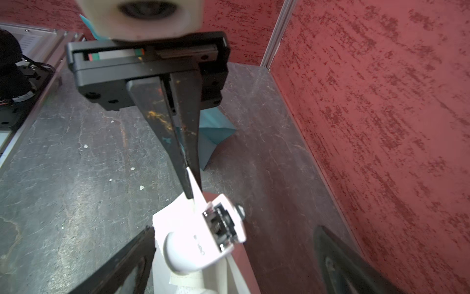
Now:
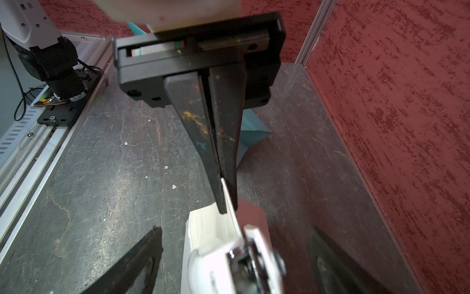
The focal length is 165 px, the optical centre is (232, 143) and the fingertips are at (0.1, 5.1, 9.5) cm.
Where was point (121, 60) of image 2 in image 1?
[78, 64]
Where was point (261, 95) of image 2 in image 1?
[214, 97]
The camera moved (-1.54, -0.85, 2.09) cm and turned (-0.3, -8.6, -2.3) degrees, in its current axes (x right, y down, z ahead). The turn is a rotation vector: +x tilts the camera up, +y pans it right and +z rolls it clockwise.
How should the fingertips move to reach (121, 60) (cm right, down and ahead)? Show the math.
Same point in image 1: (78, 64)
Lens distortion: small
Without the rotation = (78, 64) rotated by (0.3, 8.6, 2.3) degrees = (121, 67)
Disparity in y = 67 − 60 = 7 px, too small to triangulate
Depth ≈ 9.2 cm
Right of the camera ≈ -6.1 cm
Down from the camera ≈ -4.3 cm
From the fingertips = (right, down, depth) − fingertips = (-6.1, -4.3, 9.2) − (0.1, 5.1, 9.5) = (-6.2, -9.4, -0.3) cm
Is that point where the fingertips would close? no
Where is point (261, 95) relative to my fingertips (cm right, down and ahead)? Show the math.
Same point in image 1: (214, 97)
Lens distortion: small
Without the rotation = (214, 97) rotated by (0.3, 8.6, 2.3) degrees = (241, 96)
Disparity in x = 241 − 261 = -20 px
Pixels from centre = 241 − 232 = 9 px
Depth = (focal length × move right − pixels from centre × move ahead) ÷ disparity = (165 × (-1.54) − 9 × 2.09) ÷ (-20) = (-254.1 − 18.81) ÷ (-20) = -272.91 ÷ (-20) = 13.6 cm
Right of the camera ≈ 2.5 cm
Down from the camera ≈ -3.8 cm
From the fingertips = (right, down, depth) − fingertips = (2.5, -3.8, 13.6) − (0.1, 5.1, 9.5) = (2.4, -8.9, 4.1) cm
Is that point where the fingertips would close? no
